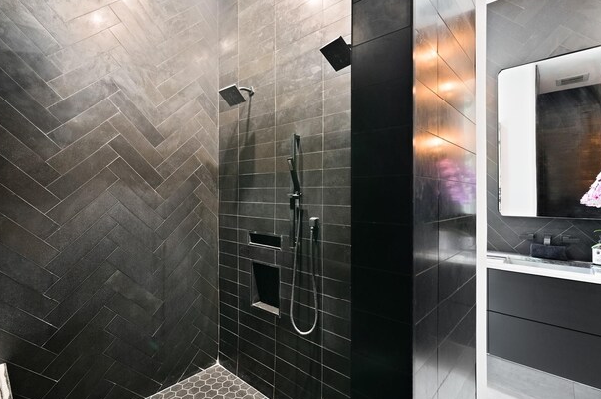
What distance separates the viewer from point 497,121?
262 cm

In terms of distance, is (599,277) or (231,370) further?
(231,370)

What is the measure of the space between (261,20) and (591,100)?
247cm

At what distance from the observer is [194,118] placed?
256cm

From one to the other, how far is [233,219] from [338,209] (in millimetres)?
1093

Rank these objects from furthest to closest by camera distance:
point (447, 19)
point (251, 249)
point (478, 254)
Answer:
point (251, 249), point (478, 254), point (447, 19)

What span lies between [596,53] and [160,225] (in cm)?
339

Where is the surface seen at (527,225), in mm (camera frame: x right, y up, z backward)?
(1847, -211, -2470)

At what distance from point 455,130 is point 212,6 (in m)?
2.45

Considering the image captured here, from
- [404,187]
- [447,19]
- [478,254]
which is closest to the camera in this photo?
[404,187]

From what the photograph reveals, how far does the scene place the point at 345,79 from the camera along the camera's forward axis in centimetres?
181

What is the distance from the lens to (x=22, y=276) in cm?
176

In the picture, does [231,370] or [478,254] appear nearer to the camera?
[478,254]

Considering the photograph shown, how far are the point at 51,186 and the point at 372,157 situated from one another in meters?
1.97

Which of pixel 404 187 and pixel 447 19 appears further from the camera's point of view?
pixel 447 19

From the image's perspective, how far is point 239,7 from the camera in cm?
253

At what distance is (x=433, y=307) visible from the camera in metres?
0.95

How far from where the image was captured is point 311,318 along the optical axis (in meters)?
1.99

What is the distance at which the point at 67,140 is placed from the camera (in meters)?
1.92

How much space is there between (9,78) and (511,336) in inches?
142

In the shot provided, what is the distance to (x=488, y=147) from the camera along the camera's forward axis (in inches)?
105

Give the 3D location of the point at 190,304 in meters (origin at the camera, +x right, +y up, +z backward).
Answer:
(-0.90, -0.87, -2.53)

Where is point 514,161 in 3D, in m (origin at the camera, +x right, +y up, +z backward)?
(1.78, 0.31, -2.53)
